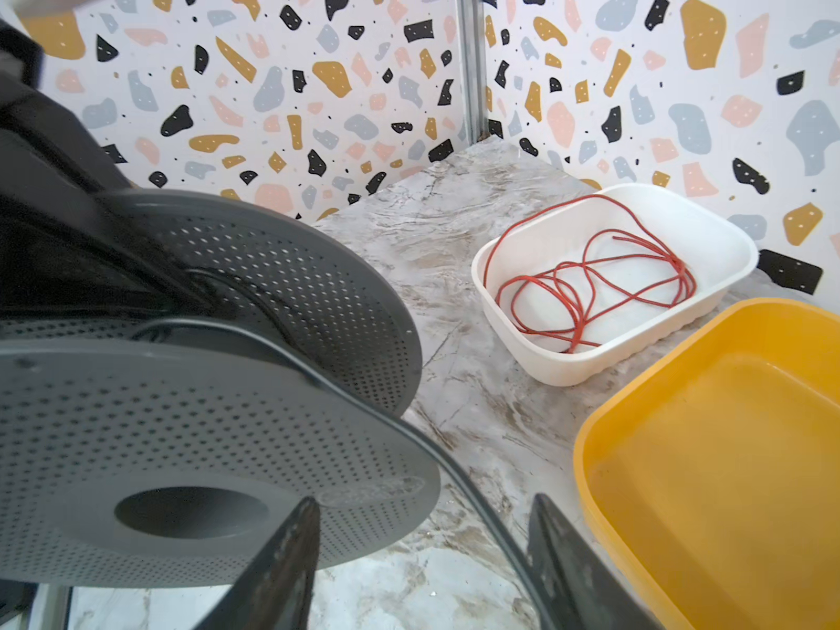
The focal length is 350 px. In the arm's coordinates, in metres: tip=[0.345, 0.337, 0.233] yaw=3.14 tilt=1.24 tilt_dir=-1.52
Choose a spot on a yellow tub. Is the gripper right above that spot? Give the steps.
Yellow tub: at (757, 480)
Where the gripper would land: (470, 615)
Offset right in the picture ≈ 0.219 m
Offset up in the picture ≈ 0.066 m
Picture right, in the arm's axes = (cos(yaw), sin(yaw)) = (cos(3.14), sin(3.14)) = (-1.000, 0.002)
Picture up, in the arm's axes = (-sin(yaw), cos(yaw)) = (-0.002, -1.000)
Move = offset right × picture right + offset up × picture up = 0.219 × (-1.000, 0.002) + 0.066 × (-0.002, -1.000) = (-0.219, -0.066) m
Goal = tip + move = (0.345, 0.337) + (-0.219, -0.066) = (0.126, 0.271) m
Distance to move = √((-0.219)² + (-0.066)²) = 0.229 m
Lined up (within 0.02 m)? 0.229 ≥ 0.02, so no
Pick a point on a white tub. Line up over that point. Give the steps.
White tub: at (555, 366)
Where the gripper would land: (470, 615)
Offset right in the picture ≈ 0.089 m
Offset up in the picture ≈ 0.144 m
Picture right, in the arm's axes = (cos(yaw), sin(yaw)) = (cos(3.14), sin(3.14)) = (-1.000, 0.002)
Picture up, in the arm's axes = (-sin(yaw), cos(yaw)) = (-0.002, -1.000)
Move = offset right × picture right + offset up × picture up = 0.089 × (-1.000, 0.002) + 0.144 × (-0.002, -1.000) = (-0.089, -0.144) m
Goal = tip + move = (0.345, 0.337) + (-0.089, -0.144) = (0.256, 0.193) m
Distance to move = √((-0.089)² + (-0.144)²) = 0.169 m
Already lined up (within 0.02 m)? 0.169 ≥ 0.02, so no
